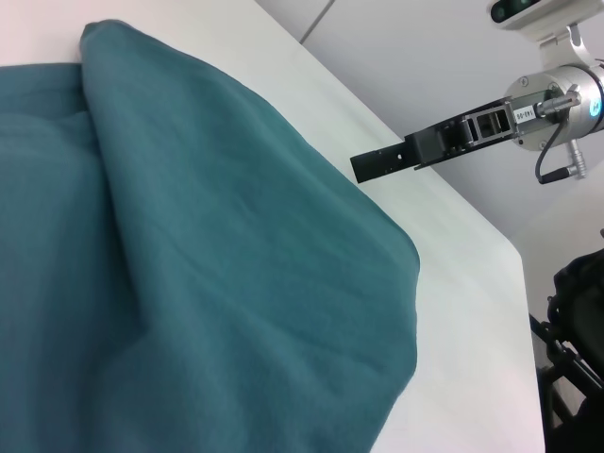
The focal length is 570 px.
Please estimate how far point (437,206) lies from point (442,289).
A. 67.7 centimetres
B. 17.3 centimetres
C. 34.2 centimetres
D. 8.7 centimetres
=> B. 17.3 centimetres
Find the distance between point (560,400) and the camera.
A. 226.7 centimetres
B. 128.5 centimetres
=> A. 226.7 centimetres
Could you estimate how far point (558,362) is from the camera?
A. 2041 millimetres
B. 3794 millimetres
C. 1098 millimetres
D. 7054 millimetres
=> A. 2041 millimetres
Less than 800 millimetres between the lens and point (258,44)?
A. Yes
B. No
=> A. Yes
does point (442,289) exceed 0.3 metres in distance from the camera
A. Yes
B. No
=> A. Yes
